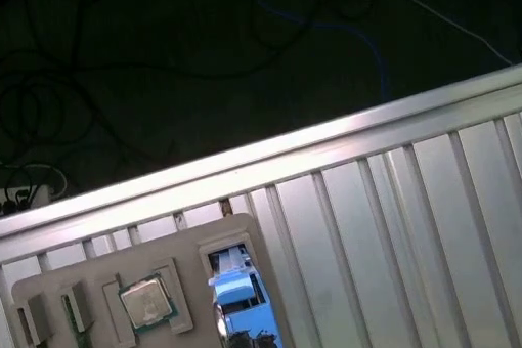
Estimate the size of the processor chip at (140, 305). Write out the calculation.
Physical size ≈ 3.4 cm
Edges: (126, 312), (166, 294)
Apparent size = √((166 - 126)² + (312 - 294)²) = 44 px
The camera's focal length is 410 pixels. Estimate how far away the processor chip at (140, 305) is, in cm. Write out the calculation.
Depth = focal length × physical size / apparent size = 410 × 3.4 / 44 = 31.7 cm
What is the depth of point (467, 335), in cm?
33.3
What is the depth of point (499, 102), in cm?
33.4
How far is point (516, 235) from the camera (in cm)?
33.3
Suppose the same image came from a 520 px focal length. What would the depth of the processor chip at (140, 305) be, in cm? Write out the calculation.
Depth = focal length × physical size / apparent size = 520 × 3.4 / 44 = 40.2 cm
